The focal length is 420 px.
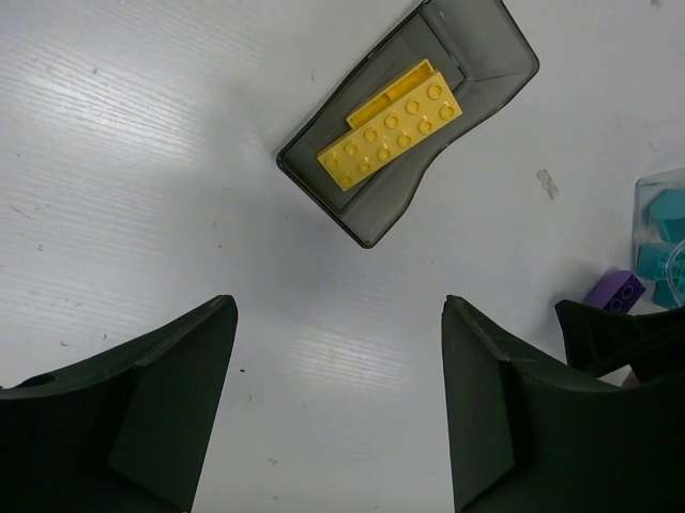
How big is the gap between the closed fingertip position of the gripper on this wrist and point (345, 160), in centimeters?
16.2

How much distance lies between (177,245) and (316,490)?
25.5 cm

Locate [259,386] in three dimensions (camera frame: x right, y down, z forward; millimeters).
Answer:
(-66, 101, 336)

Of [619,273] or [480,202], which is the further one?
[619,273]

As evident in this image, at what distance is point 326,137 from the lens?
0.972ft

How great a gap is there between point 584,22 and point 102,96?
0.357 meters

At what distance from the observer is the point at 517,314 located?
39.1 centimetres

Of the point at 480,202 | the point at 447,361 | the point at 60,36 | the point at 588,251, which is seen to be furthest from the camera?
the point at 588,251

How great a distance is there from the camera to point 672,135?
384mm

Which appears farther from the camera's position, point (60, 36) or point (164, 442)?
point (60, 36)

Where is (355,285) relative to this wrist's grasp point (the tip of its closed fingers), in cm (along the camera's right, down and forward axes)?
(1.7, 0.4, 18.6)

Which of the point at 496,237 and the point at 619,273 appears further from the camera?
the point at 619,273

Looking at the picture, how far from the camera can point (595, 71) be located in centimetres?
34.3

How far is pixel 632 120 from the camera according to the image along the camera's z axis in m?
0.366

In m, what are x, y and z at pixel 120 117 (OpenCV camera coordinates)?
(-0.138, -0.089, 0.259)

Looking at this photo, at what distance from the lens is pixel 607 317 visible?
13.10 inches

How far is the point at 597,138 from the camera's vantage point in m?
0.362

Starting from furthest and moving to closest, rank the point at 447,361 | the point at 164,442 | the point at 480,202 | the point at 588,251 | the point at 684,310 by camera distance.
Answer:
the point at 588,251 > the point at 480,202 > the point at 684,310 > the point at 447,361 > the point at 164,442

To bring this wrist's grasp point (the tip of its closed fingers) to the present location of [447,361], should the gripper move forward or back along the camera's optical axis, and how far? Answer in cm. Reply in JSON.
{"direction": "back", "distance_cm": 1.9}

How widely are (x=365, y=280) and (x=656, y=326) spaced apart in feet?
0.690

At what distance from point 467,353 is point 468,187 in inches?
10.15

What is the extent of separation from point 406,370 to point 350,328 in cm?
7.0

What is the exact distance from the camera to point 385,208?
0.924 feet

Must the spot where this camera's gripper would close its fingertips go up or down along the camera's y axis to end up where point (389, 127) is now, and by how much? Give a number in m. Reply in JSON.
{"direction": "up", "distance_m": 0.102}

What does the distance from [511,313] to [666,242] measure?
16.2 cm

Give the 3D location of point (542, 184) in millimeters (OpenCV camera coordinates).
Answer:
(171, -65, 359)

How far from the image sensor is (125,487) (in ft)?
0.273
